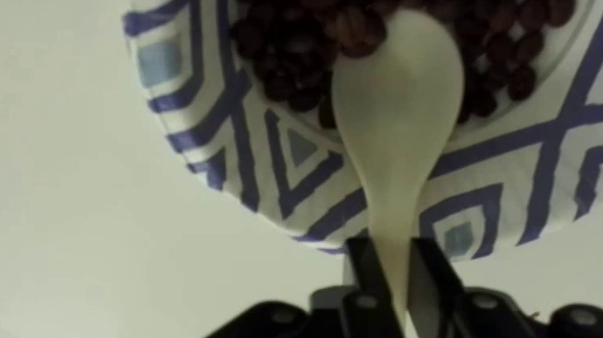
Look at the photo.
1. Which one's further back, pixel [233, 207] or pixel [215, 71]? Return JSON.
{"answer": "pixel [233, 207]"}
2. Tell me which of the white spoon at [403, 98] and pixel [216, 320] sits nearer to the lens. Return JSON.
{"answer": "white spoon at [403, 98]"}
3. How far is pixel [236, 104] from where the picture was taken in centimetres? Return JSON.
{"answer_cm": 15.8}
